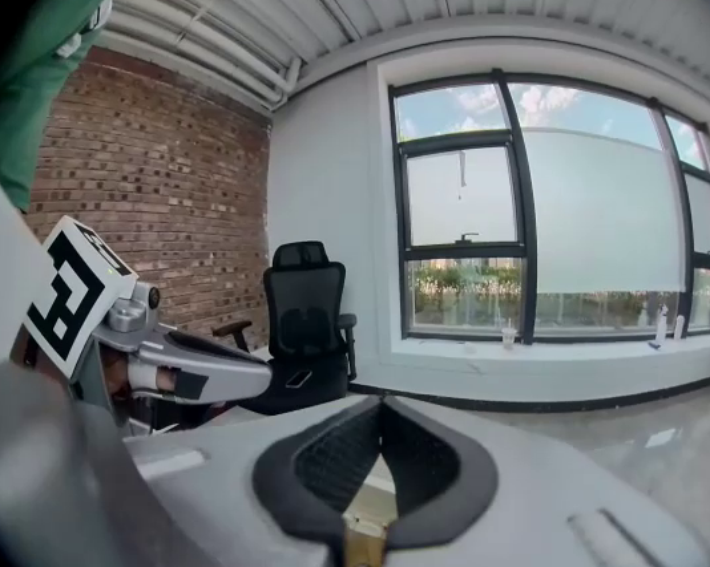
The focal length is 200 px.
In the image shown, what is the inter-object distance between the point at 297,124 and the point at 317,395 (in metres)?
2.08

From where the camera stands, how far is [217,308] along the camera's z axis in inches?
53.34

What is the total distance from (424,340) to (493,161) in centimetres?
142.8

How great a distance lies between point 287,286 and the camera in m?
1.22

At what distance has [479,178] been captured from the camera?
1.18 meters

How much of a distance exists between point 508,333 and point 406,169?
1415mm

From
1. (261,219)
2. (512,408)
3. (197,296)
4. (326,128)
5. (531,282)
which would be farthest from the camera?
(261,219)

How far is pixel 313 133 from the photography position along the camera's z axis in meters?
1.47

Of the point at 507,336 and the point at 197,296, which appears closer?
the point at 507,336

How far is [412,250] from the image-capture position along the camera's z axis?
143.2cm

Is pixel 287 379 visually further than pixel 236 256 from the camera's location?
No

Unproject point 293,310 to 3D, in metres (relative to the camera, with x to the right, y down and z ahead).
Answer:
(-0.376, 0.157, 1.195)

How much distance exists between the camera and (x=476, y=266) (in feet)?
4.13

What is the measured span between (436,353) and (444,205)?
1.05m

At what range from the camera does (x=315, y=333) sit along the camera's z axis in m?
1.17

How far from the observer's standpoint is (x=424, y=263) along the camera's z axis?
4.721ft

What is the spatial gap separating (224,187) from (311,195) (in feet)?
2.28

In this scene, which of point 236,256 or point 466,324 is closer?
point 466,324

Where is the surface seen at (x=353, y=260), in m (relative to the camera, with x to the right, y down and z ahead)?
(-0.015, -0.154, 1.362)

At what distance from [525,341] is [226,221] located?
92.94 inches

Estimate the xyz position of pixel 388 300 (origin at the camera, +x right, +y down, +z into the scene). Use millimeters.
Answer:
(216, 110, 1261)

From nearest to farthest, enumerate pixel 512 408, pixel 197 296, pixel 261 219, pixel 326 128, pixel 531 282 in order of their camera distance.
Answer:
pixel 512 408, pixel 531 282, pixel 197 296, pixel 326 128, pixel 261 219

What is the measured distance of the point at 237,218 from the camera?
1.50m
